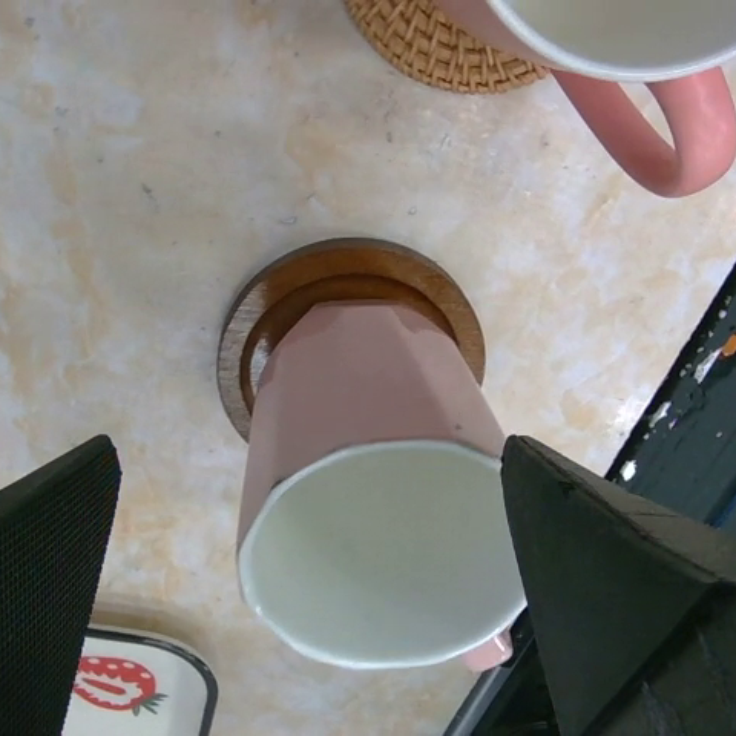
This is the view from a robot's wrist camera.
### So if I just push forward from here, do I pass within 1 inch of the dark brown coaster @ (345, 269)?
No

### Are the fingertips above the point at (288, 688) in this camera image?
Yes

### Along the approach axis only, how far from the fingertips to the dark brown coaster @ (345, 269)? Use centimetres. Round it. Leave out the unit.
11

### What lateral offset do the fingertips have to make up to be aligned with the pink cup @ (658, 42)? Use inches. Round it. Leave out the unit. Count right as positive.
+3

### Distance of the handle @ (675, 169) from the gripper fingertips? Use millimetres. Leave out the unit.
109

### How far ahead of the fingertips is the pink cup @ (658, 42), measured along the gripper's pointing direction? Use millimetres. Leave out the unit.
48

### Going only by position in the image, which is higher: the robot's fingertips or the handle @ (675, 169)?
The handle @ (675, 169)

